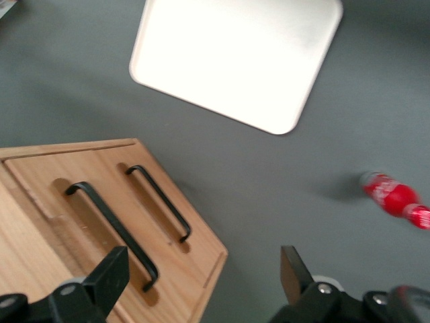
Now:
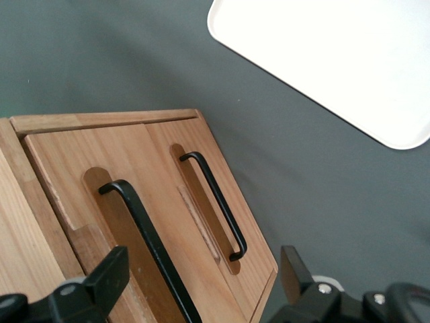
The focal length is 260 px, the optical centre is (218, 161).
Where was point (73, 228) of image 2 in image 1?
[51, 216]
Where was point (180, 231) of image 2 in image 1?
[134, 222]
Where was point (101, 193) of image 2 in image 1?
[67, 194]
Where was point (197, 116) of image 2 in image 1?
[136, 142]
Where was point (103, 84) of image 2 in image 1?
[51, 134]
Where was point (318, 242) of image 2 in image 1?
[251, 219]
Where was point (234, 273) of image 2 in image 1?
[186, 252]
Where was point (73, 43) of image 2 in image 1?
[17, 104]
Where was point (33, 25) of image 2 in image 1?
out of view
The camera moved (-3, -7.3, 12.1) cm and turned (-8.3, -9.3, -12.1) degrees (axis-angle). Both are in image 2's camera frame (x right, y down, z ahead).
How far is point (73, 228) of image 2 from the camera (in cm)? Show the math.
Match in image 1: (51, 216)
Lens distortion: small
Without the rotation = (51, 216) rotated by (8.3, 9.3, 12.1) degrees = (103, 146)
Parallax in y = 146 - 228 = -82 px
Pixels from centre = 146 - 161 = -15 px
Depth = (focal length * move down - pixels from centre * move ahead) / parallax = (260 * (-7.3) - (-15) * 12.1) / (-82) = (-1898 - (-181.5)) / (-82) = -1716.5 / (-82) = 20.9 cm
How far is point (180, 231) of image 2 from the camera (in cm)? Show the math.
Match in image 1: (134, 222)
Lens distortion: small
Without the rotation = (134, 222) rotated by (8.3, 9.3, 12.1) degrees = (173, 168)
Parallax in y = 168 - 231 = -63 px
Pixels from centre = 168 - 161 = 7 px
Depth = (focal length * move down - pixels from centre * move ahead) / parallax = (260 * (-7.3) - 7 * 12.1) / (-63) = (-1898 - 84.7) / (-63) = -1982.7 / (-63) = 31.5 cm
